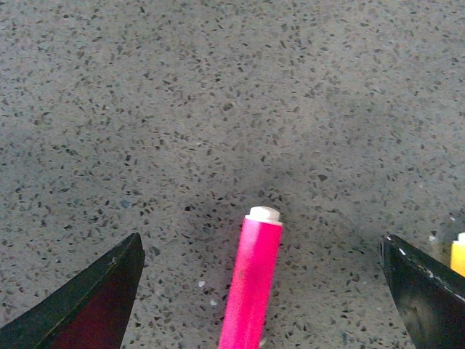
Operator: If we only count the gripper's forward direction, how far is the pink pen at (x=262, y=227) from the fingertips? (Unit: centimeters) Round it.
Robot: Projected onto the approach axis, the distance from the fingertips to the pink pen comes to 1 centimeter.
